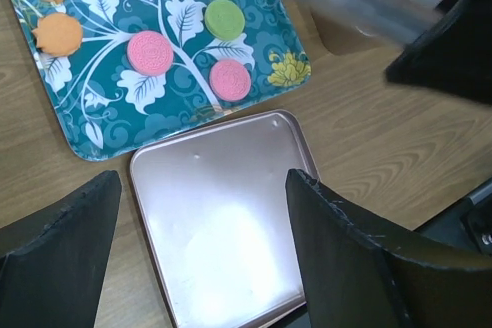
Prompt: If something struck the orange cookie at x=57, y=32 on its right as seen in the photo, would the orange cookie move toward the middle or the edge of the frame?
Response: The edge

Prompt: A curtain is lowered over the photo from its top edge. Which of the orange cookie or the rose-gold rectangular tin lid gets covered first?
Response: The orange cookie

Prompt: Which sits closer to the frame's left border: the orange cookie or the rose-gold rectangular tin lid?
Response: The orange cookie

